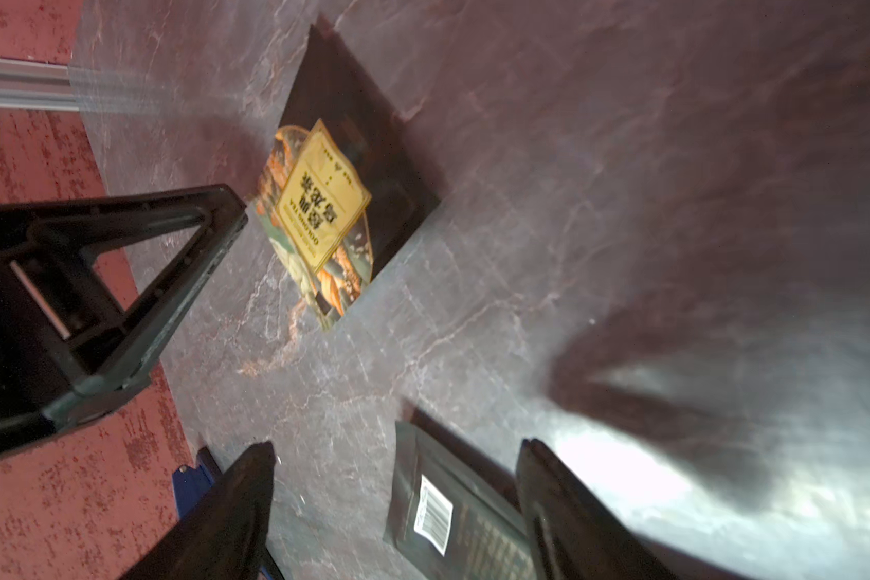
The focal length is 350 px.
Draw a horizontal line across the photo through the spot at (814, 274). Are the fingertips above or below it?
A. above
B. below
B
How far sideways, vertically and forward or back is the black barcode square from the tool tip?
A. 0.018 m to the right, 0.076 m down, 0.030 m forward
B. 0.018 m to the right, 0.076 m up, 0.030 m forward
A
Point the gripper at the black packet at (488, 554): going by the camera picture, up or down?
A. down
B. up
A
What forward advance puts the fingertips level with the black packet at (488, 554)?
0.015 m.
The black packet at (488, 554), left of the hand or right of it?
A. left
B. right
B
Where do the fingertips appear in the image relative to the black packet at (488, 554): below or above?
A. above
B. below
A
